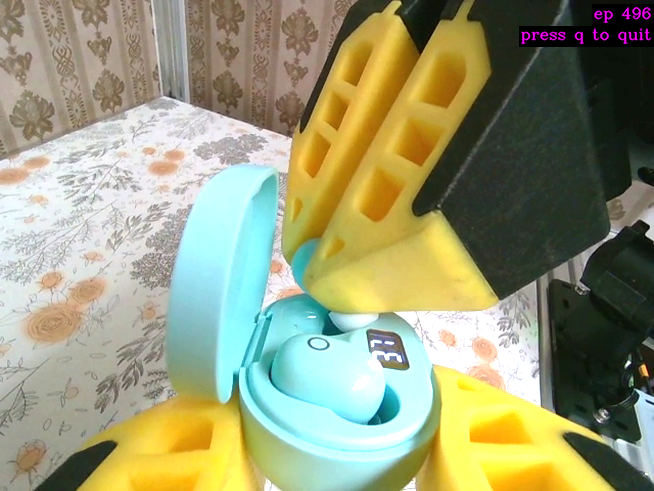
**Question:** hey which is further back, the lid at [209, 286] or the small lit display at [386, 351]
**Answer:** The small lit display.

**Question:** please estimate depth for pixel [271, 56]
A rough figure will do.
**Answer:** 0.71 m.

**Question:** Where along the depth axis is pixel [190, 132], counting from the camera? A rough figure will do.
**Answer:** 0.67 m.

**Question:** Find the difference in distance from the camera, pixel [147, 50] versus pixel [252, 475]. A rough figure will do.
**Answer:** 0.66 m.

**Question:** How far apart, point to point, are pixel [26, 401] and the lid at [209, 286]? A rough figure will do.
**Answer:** 0.34 m.

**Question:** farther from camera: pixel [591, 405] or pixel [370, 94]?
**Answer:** Pixel [591, 405].

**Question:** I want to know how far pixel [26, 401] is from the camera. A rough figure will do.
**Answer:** 0.30 m.

